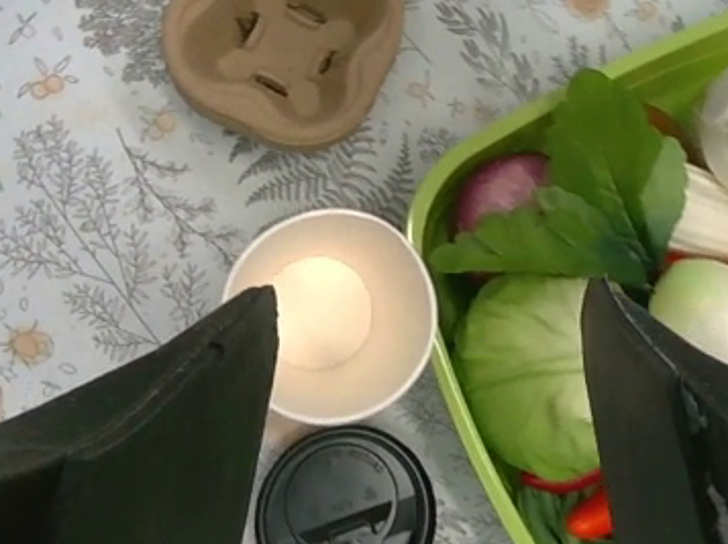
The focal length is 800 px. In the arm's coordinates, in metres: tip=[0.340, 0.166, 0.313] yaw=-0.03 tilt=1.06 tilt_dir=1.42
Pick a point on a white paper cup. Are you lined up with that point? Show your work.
White paper cup: at (347, 278)
Going straight down, the gripper lands at: (331, 326)
Offset right in the image ≈ 0.006 m
Offset up in the image ≈ 0.022 m
Image right, in the arm's axes = (cos(yaw), sin(yaw)) = (cos(-0.03), sin(-0.03)) = (1.000, -0.030)
Image up, in the arm's axes = (-sin(yaw), cos(yaw)) = (0.030, 1.000)
Move = offset right * image right + offset up * image up = 0.006 * (1.000, -0.030) + 0.022 * (0.030, 1.000) = (0.007, 0.022) m
New position = tip + move = (0.340, 0.166) + (0.007, 0.022) = (0.347, 0.188) m
Length of the move = sqrt(0.007^2 + 0.022^2) = 0.023 m
Lined up (within 0.02 m)? 0.023 >= 0.02, so no
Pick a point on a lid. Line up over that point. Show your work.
Lid: at (347, 506)
Going straight down, the gripper lands at: (331, 326)
Offset right in the image ≈ 0.017 m
Offset up in the image ≈ -0.092 m
Image right, in the arm's axes = (cos(yaw), sin(yaw)) = (cos(-0.03), sin(-0.03)) = (1.000, -0.030)
Image up, in the arm's axes = (-sin(yaw), cos(yaw)) = (0.030, 1.000)
Move = offset right * image right + offset up * image up = 0.017 * (1.000, -0.030) + (-0.092) * (0.030, 1.000) = (0.014, -0.093) m
New position = tip + move = (0.340, 0.166) + (0.014, -0.093) = (0.354, 0.073) m
Length of the move = sqrt(0.014^2 + (-0.093)^2) = 0.094 m
Lined up to begin with (within 0.02 m)? 0.094 >= 0.02, so no
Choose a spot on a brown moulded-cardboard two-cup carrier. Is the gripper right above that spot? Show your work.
Brown moulded-cardboard two-cup carrier: at (284, 17)
Going straight down, the gripper lands at: (331, 326)
Offset right in the image ≈ -0.026 m
Offset up in the image ≈ 0.163 m
Image right, in the arm's axes = (cos(yaw), sin(yaw)) = (cos(-0.03), sin(-0.03)) = (1.000, -0.030)
Image up, in the arm's axes = (-sin(yaw), cos(yaw)) = (0.030, 1.000)
Move = offset right * image right + offset up * image up = -0.026 * (1.000, -0.030) + 0.163 * (0.030, 1.000) = (-0.021, 0.164) m
New position = tip + move = (0.340, 0.166) + (-0.021, 0.164) = (0.319, 0.330) m
Length of the move = sqrt((-0.021)^2 + 0.164^2) = 0.165 m
Lined up (within 0.02 m)? 0.165 >= 0.02, so no
